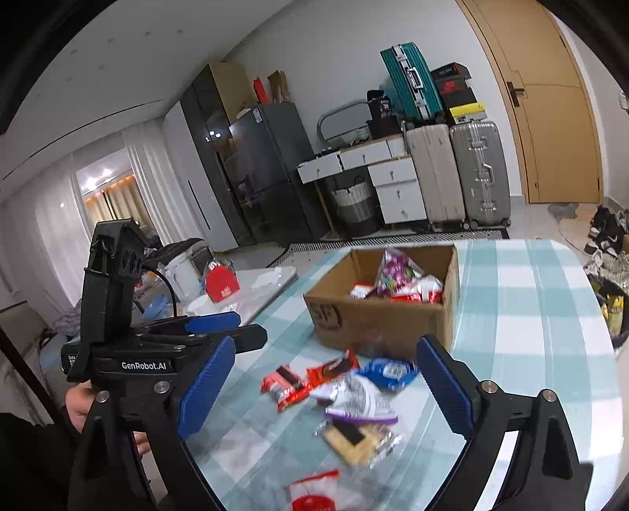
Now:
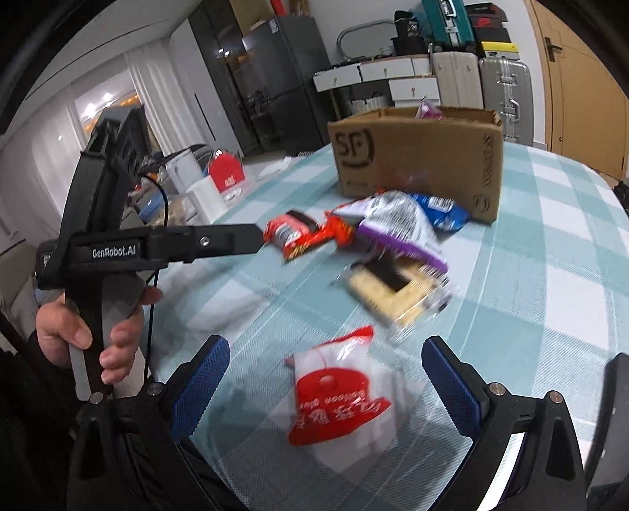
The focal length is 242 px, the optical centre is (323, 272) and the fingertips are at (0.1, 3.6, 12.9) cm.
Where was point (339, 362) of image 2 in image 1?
[317, 492]
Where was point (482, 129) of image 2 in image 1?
[427, 310]
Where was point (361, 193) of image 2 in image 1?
[336, 345]
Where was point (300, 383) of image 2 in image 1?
[292, 504]
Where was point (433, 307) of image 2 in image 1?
[382, 453]
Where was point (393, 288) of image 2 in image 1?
[352, 443]
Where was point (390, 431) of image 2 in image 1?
out of view
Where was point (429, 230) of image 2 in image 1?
[378, 402]
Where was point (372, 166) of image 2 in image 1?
[341, 330]
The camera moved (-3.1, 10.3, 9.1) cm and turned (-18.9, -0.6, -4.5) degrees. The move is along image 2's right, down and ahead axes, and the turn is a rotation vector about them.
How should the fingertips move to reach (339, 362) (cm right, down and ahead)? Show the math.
In image 1: (317, 492)
Lens distortion: too large to triangulate
Estimated depth ~ 14.3 cm
Right of the camera ~ 1.0 cm
Down from the camera ~ 5.6 cm
Offset = (right, down, depth) - fingertips = (1.0, 5.6, 14.3) - (0.1, 3.6, 12.9) = (0.9, 2.0, 1.4) cm
Between the fingers? no
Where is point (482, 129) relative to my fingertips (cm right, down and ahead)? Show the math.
In image 1: (427, 310)
Lens distortion: too large to triangulate
Estimated depth ~ 16.4 cm
Right of the camera ~ 15.3 cm
Down from the camera ~ -13.8 cm
Offset = (right, down, depth) - fingertips = (15.3, -13.8, 16.4) - (0.1, 3.6, 12.9) = (15.2, -17.4, 3.5) cm
Between the fingers? no
